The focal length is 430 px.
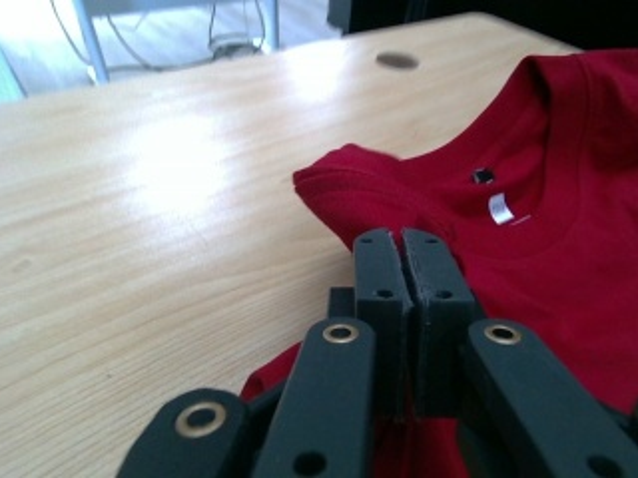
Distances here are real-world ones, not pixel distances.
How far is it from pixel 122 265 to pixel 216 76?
0.827 feet

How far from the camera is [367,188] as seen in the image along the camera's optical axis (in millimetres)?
184

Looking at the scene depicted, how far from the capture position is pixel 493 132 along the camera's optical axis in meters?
0.266

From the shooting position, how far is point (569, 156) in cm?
26.9

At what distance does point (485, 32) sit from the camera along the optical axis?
57.9cm

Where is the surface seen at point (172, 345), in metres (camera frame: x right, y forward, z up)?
(-0.069, 0.211, -0.050)

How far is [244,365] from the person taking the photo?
8.04 inches

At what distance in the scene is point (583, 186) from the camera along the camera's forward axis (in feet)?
0.867

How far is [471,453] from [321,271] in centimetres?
17.9

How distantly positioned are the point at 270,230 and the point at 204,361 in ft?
0.308

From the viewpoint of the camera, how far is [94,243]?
260 mm

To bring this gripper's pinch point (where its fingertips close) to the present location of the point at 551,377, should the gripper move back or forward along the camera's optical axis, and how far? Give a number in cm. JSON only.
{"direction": "back", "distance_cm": 5.3}

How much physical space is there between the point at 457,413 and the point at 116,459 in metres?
0.150

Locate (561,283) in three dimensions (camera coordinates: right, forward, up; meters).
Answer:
(0.129, 0.219, -0.024)

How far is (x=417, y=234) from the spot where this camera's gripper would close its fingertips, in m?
0.019

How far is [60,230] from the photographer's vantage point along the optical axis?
26.8 centimetres

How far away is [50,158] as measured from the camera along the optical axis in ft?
1.055

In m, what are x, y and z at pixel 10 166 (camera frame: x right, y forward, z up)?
(-0.209, 0.314, 0.050)

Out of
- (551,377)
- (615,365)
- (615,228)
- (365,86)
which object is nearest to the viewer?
(551,377)

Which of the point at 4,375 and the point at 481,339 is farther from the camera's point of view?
the point at 4,375

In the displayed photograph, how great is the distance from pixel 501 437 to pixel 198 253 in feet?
0.710

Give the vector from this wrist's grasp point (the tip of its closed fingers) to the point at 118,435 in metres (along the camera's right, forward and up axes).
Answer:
(-0.100, 0.069, -0.072)

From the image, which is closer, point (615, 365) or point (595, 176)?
point (615, 365)

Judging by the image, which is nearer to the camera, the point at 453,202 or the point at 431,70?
the point at 453,202

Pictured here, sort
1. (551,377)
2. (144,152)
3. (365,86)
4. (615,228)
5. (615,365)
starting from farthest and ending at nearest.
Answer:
(365,86) → (144,152) → (615,228) → (615,365) → (551,377)

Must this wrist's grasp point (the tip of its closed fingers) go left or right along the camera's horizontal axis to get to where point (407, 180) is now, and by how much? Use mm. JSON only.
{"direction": "right", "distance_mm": 30}
